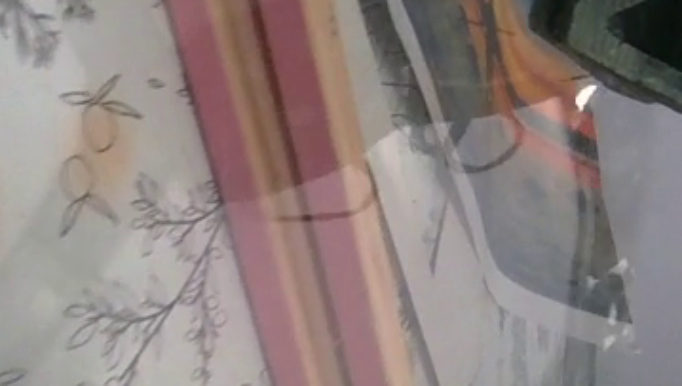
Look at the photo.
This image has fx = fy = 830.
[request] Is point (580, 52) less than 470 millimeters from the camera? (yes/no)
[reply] Yes
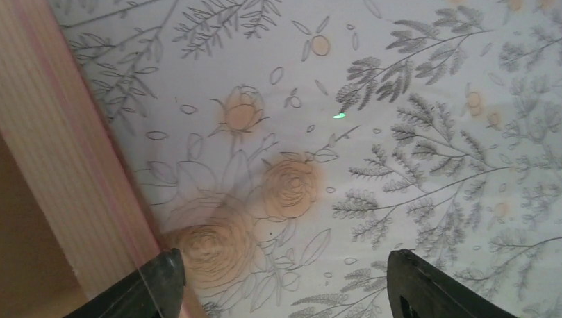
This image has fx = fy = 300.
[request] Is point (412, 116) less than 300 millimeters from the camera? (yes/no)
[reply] Yes
